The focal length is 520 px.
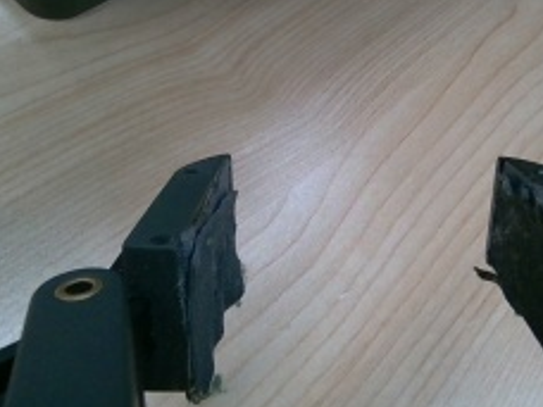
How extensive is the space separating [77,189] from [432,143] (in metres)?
0.124

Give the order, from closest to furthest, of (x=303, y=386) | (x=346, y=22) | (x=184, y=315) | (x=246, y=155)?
(x=184, y=315) < (x=303, y=386) < (x=246, y=155) < (x=346, y=22)

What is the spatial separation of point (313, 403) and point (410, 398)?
0.099 ft

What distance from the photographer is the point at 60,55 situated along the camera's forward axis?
0.573ft

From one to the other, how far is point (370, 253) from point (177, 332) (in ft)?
0.341

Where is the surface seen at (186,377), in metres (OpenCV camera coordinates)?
(-0.012, 0.025, 0.077)

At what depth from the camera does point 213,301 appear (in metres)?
0.088

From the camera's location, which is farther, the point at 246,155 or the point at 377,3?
the point at 377,3

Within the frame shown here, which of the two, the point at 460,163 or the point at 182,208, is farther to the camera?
the point at 460,163

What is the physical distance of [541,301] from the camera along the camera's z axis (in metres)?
0.082

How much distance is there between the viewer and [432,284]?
16.8cm

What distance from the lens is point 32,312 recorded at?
0.066 m

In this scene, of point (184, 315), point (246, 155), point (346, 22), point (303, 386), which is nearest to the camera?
point (184, 315)

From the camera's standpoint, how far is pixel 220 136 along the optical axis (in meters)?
0.174

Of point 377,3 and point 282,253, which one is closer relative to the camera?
point 282,253

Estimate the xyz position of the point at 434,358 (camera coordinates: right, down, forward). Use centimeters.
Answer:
(5.1, 4.8, 15.8)

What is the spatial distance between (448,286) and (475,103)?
0.264 ft

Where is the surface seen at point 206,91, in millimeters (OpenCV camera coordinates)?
(-22, -39, 180)

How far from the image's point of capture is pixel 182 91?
178 millimetres

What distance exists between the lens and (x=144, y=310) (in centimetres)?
7.3

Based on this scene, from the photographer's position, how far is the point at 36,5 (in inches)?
6.87

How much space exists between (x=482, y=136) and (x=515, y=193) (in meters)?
0.116

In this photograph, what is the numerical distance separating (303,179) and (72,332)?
119 millimetres
